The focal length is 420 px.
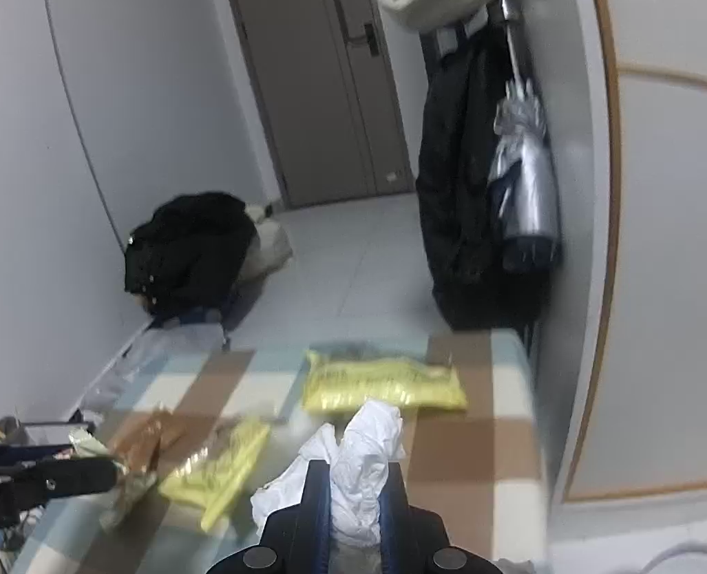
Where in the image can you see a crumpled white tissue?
(365, 473)

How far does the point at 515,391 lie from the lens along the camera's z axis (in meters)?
0.333

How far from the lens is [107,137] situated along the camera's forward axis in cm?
137.0

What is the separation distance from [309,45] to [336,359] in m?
2.492

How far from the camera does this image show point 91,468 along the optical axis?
155 mm

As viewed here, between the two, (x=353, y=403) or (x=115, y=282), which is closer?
(x=353, y=403)

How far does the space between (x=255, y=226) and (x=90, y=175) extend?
67.4cm

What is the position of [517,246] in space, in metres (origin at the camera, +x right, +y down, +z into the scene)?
(0.191, -0.052, 0.473)

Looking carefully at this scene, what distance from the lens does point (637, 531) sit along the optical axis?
527 mm

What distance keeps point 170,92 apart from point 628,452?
2166mm

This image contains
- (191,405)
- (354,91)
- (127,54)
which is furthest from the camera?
(354,91)

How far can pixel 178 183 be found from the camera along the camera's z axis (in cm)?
182.2

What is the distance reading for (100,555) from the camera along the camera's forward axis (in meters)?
0.255

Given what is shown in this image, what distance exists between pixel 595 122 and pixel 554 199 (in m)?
0.163

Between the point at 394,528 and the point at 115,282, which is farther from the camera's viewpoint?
the point at 115,282

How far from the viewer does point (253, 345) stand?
1.346m

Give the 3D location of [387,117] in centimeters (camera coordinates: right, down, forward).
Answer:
(19.9, -104.3, 244.1)

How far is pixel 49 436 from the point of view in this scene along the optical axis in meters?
0.863
